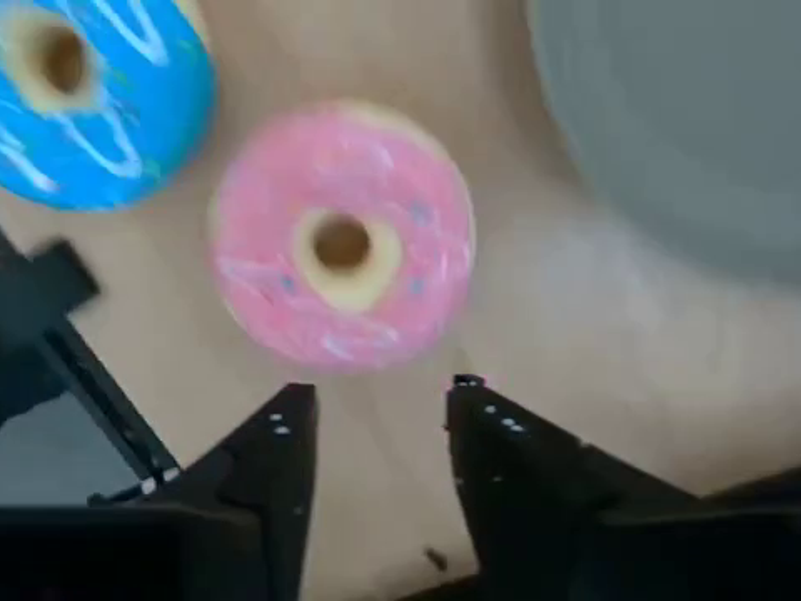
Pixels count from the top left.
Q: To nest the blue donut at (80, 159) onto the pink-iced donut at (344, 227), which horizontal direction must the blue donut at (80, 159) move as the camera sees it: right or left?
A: right
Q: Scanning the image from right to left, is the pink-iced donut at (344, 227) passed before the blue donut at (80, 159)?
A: yes
